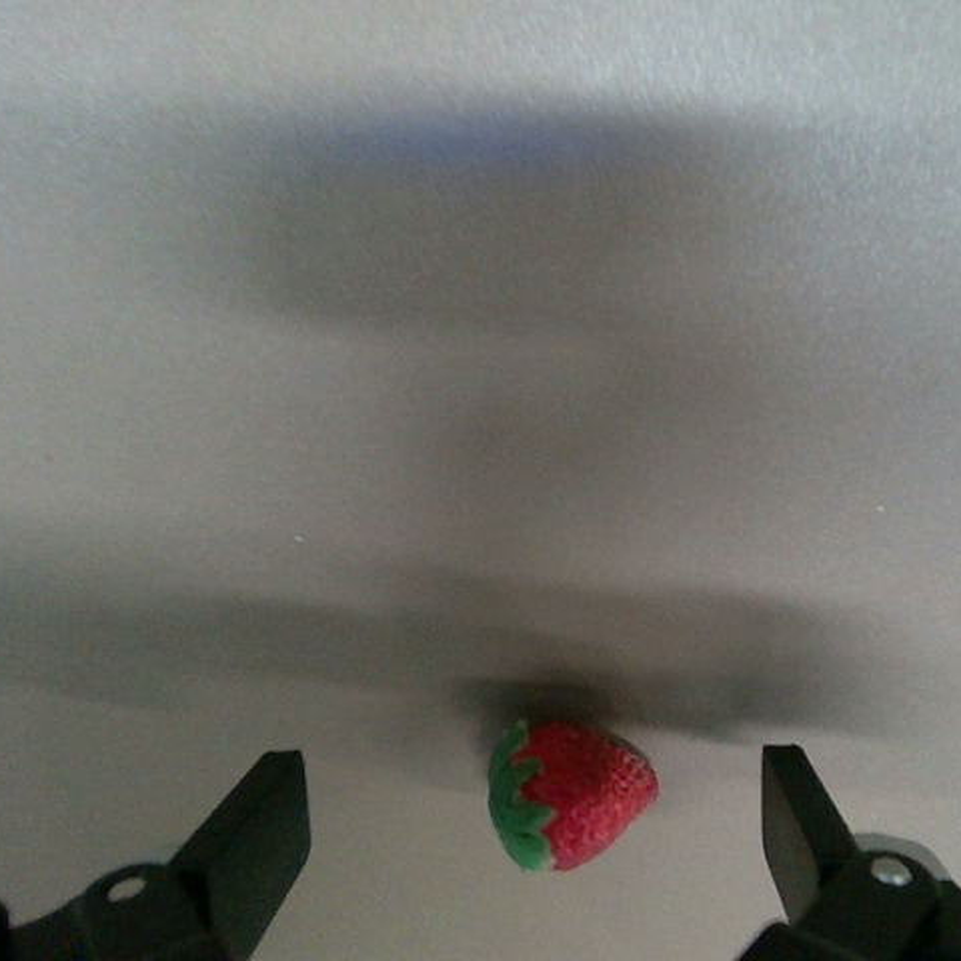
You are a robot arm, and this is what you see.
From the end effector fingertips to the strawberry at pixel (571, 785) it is 1 cm.
